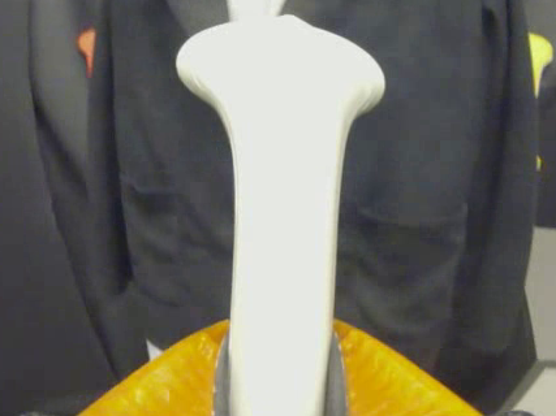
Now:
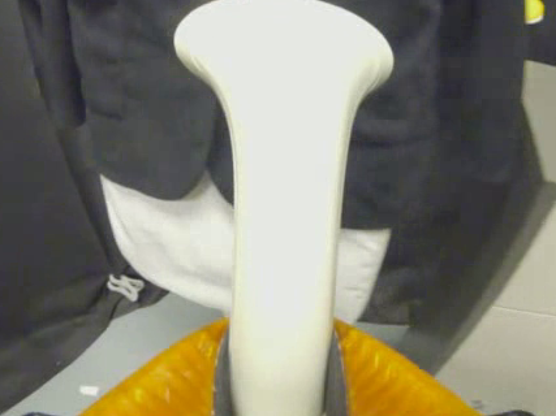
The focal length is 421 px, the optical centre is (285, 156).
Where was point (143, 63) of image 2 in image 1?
[199, 265]
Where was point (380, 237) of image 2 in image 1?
hidden
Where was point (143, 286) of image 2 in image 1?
hidden
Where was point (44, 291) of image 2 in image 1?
[49, 403]
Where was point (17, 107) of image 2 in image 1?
[32, 235]
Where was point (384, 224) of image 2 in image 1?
hidden
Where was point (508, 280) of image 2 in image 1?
out of view
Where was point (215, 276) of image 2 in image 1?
out of view
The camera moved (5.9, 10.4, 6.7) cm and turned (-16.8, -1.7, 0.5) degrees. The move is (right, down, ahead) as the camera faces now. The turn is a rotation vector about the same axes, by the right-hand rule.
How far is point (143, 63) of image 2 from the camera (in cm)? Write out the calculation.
Same point in image 1: (199, 265)
Lens distortion: too large to triangulate
Estimated depth ≈ 36.4 cm
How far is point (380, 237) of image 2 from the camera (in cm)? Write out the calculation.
Same point in image 1: hidden, so can't triangulate
Estimated depth ≈ 36.6 cm
